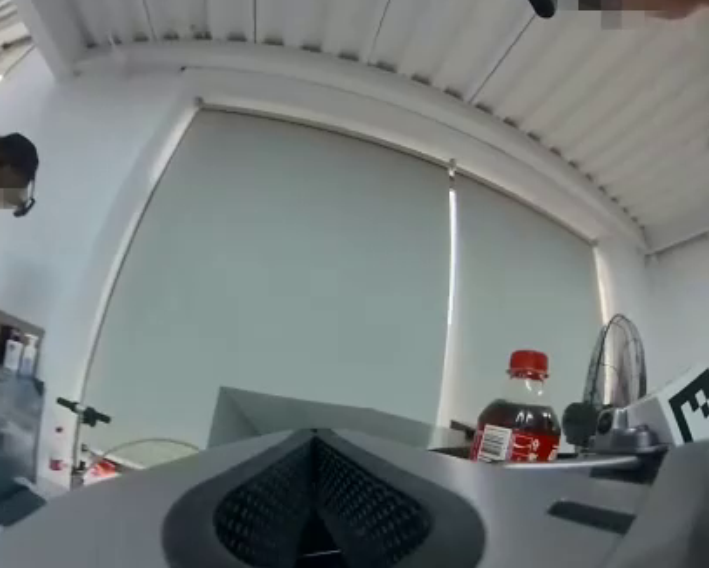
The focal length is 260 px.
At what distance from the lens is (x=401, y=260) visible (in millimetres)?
1363

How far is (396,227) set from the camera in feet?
4.623

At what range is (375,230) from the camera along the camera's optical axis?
1.366m

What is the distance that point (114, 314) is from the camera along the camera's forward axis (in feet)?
2.904

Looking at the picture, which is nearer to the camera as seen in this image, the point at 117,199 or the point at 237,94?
the point at 117,199

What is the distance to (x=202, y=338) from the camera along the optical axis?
0.992 meters

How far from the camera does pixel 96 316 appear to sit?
2.733 feet

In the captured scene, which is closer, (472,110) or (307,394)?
(307,394)

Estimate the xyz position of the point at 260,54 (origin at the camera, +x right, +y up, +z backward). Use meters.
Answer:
(-0.476, 1.320, -1.173)

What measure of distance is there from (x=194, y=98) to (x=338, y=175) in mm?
1017

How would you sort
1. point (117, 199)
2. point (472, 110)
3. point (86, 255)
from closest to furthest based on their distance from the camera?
point (86, 255), point (117, 199), point (472, 110)

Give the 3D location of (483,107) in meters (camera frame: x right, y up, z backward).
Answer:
(0.874, 1.149, -1.519)

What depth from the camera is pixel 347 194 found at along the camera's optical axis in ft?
4.526

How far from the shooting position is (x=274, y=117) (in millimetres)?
1381

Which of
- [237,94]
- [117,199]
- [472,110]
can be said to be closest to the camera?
[117,199]

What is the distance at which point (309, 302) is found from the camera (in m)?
1.171

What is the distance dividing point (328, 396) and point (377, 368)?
0.257 metres

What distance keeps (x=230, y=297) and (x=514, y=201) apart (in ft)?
6.477

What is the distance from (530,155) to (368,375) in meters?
1.795

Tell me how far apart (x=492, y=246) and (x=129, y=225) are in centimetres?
201.5

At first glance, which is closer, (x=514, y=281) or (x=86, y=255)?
(x=86, y=255)

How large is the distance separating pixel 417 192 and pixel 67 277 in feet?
5.930

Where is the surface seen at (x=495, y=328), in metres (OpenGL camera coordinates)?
(0.805, -0.242, -1.434)
